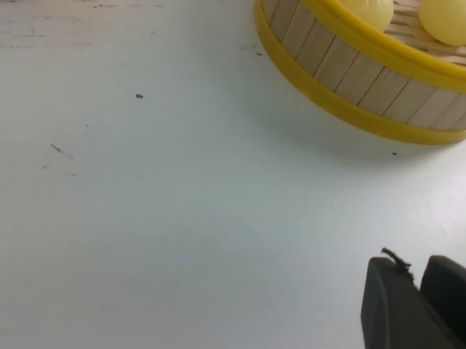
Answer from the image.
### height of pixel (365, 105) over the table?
It's 0.7 in up.

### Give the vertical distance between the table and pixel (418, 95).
It's 1.7 in up.

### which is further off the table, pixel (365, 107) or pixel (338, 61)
Pixel (338, 61) is higher.

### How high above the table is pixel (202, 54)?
It's 0.0 in up.

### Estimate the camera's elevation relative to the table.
It's 7.9 in up.

